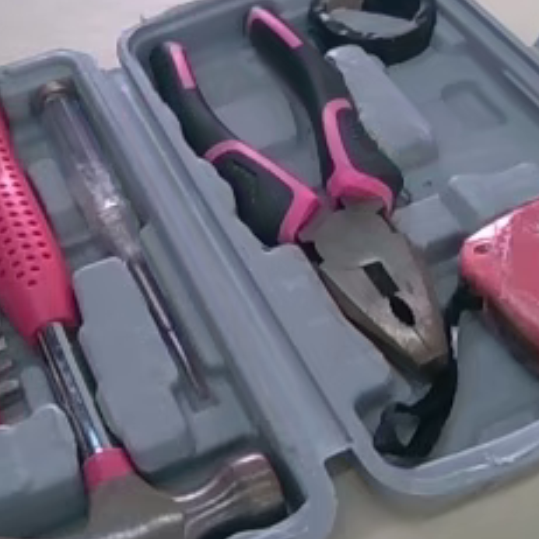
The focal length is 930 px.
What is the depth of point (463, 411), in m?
0.233
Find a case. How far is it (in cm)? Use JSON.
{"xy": [488, 122], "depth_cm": 29.6}
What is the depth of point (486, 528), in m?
0.220
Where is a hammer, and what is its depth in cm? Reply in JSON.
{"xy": [145, 535], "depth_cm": 20.8}
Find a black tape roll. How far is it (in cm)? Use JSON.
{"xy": [386, 17], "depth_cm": 33.6}
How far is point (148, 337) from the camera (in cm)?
24.7
